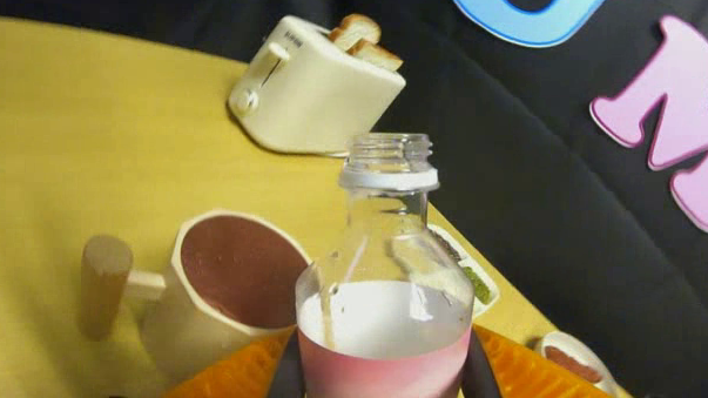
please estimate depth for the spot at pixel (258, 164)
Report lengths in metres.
roughly 0.442 metres
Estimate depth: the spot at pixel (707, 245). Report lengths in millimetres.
roughly 448 millimetres
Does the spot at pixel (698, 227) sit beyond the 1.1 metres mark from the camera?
no
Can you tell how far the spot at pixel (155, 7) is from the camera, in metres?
roughly 0.773 metres
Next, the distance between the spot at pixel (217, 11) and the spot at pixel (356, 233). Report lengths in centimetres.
roughly 104.2 centimetres
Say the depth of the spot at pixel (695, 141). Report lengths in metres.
roughly 0.446 metres
